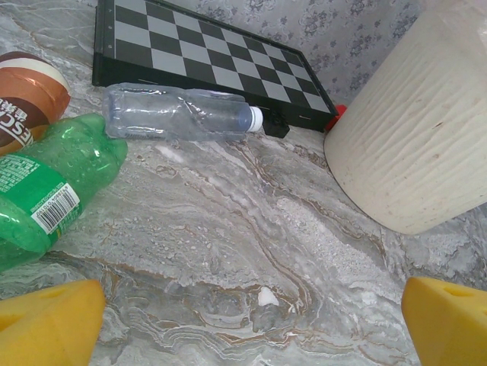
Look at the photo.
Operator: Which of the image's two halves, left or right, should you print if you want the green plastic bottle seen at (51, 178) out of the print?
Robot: right
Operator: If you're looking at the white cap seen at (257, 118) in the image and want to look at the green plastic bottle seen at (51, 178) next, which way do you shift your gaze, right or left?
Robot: left
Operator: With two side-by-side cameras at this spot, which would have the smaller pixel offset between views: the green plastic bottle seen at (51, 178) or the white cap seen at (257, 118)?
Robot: the white cap
